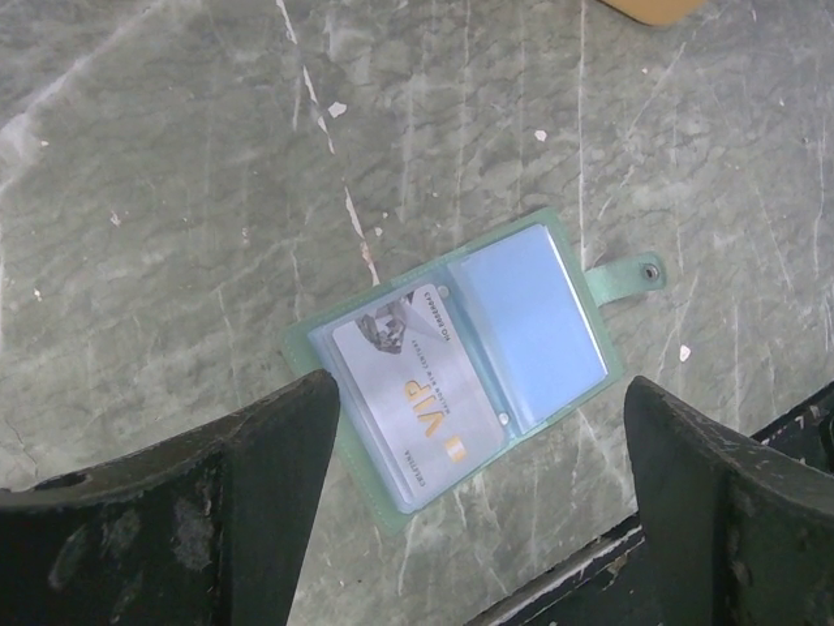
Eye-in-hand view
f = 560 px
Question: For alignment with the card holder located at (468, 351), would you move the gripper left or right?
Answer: Left.

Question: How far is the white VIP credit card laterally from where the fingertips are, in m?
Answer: 0.025 m left.

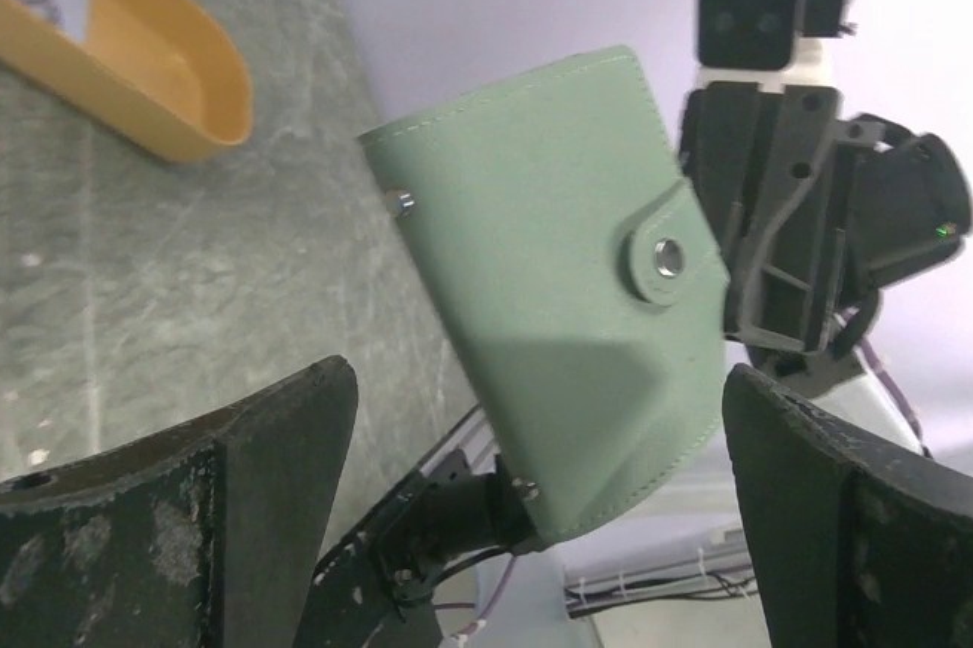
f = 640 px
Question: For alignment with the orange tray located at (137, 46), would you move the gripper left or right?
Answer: Left.

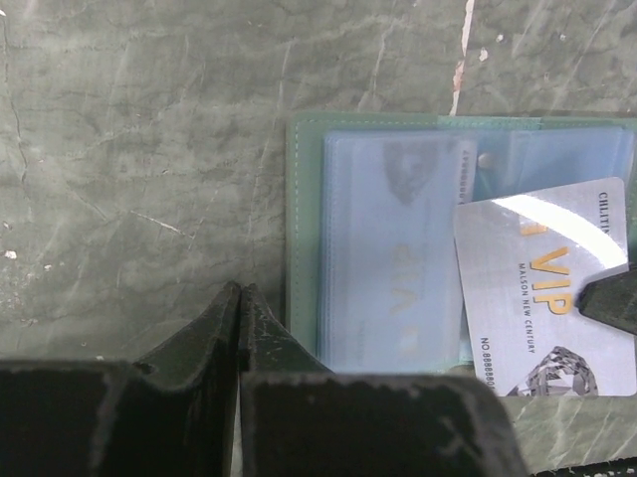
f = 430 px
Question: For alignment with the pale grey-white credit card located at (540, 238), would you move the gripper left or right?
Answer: Right.

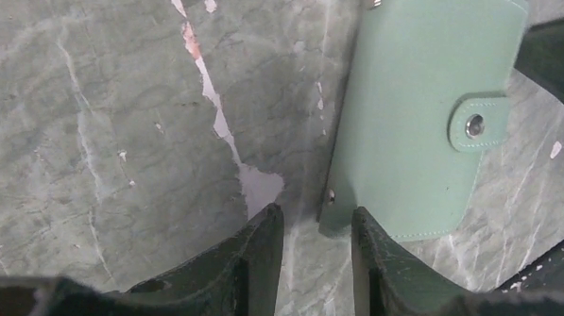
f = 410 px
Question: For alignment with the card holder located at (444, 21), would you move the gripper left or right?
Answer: Right.

